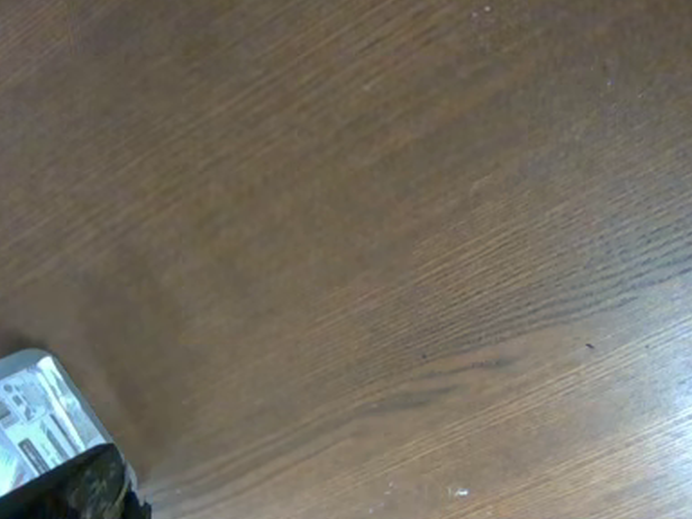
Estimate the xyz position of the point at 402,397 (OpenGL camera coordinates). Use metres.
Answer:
(0.034, -0.080, -0.338)

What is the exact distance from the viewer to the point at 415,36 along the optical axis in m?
0.30

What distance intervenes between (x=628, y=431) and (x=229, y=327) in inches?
9.32

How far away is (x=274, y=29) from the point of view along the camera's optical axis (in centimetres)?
31.3

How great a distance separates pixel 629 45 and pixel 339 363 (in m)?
0.23

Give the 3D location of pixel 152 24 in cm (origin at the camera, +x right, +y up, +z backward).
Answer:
(-10.3, 12.6, -32.6)

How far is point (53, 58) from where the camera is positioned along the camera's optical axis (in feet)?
1.12

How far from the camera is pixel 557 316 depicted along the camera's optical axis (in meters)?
0.31

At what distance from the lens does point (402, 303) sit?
1.073 feet

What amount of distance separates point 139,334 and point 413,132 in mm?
202

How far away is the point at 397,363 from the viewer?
33.5cm

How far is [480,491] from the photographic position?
1.115ft

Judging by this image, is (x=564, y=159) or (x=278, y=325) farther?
(x=278, y=325)

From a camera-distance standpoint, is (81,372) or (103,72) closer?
(103,72)

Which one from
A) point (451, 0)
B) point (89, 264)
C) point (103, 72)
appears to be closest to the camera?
point (451, 0)

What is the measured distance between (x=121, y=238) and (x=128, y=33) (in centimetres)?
11.4

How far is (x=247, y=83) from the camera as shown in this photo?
1.053ft

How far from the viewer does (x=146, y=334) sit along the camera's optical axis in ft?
1.19

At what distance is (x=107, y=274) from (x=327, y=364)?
0.14 metres

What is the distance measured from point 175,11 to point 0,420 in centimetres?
23.1

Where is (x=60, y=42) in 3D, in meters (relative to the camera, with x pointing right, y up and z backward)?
(-0.156, 0.120, -0.339)

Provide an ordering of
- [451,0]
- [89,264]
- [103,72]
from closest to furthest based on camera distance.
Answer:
[451,0] < [103,72] < [89,264]

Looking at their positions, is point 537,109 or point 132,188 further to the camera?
point 132,188
